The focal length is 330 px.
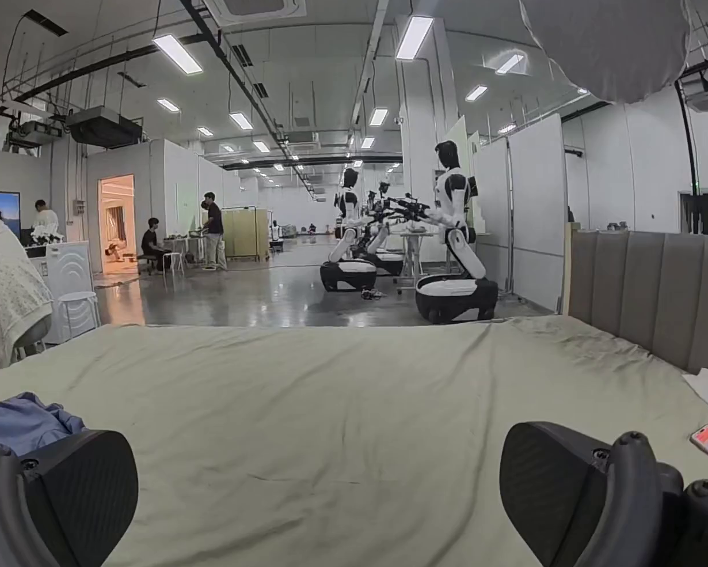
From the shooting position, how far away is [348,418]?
1.942 feet

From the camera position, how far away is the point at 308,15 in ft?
16.996

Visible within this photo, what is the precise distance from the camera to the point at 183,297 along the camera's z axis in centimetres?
410.9

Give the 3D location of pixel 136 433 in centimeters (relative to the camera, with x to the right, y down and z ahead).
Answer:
(-38.6, 28.0, 46.8)

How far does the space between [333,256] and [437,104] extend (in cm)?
415.8

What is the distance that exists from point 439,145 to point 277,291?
111.85 inches

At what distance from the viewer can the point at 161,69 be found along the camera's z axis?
6.021m

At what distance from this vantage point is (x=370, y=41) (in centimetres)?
498.8

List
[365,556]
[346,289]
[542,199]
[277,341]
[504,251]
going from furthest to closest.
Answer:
[346,289], [504,251], [542,199], [277,341], [365,556]

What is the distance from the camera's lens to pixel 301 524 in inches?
13.03

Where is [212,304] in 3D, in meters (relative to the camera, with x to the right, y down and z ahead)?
(-1.712, 0.263, 3.719)

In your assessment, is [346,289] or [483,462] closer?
[483,462]

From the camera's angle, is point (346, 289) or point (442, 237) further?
point (346, 289)

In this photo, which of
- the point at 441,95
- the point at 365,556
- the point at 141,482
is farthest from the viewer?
the point at 441,95

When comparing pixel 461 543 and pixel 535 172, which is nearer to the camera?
pixel 461 543

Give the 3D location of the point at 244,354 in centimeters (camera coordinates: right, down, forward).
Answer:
(-31.3, 20.7, 90.1)

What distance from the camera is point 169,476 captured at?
1.243 ft

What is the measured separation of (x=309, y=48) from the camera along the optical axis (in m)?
6.374

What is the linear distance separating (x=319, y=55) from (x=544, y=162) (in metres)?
6.473

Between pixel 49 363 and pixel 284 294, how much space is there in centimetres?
356.3

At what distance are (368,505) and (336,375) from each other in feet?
1.372

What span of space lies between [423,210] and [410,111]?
178.08 inches

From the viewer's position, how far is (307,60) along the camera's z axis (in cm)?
672.6
